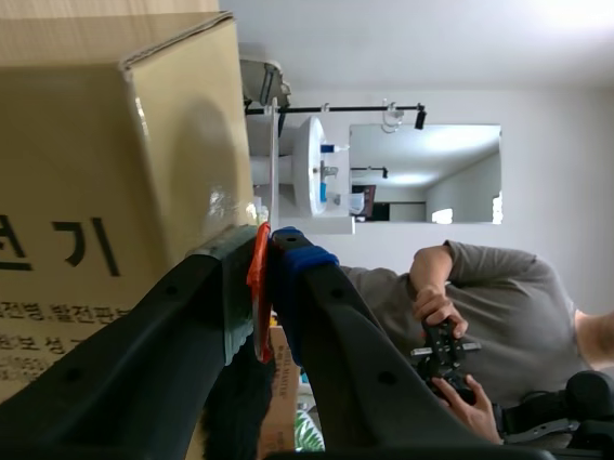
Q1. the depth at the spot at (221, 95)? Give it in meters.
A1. Around 0.16 m.

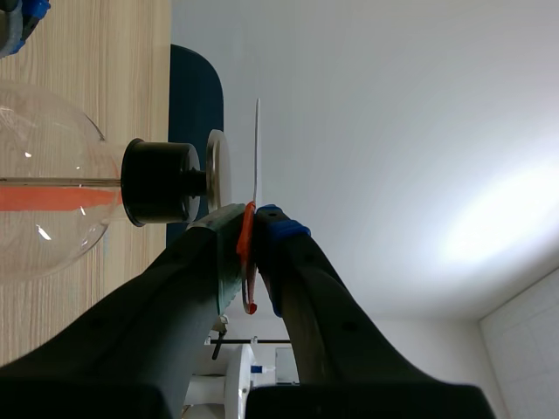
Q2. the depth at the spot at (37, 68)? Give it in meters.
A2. Around 0.25 m.

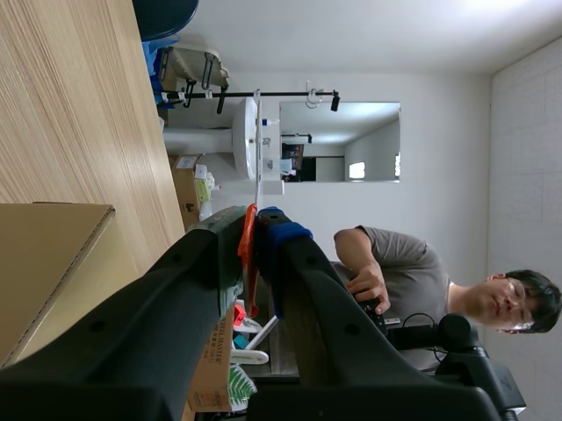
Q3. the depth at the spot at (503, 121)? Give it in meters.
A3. Around 2.27 m.

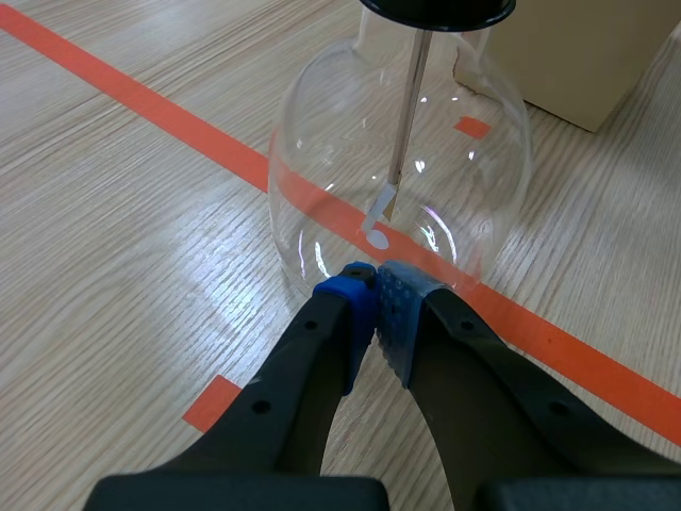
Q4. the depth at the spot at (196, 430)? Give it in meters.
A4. Around 0.15 m.

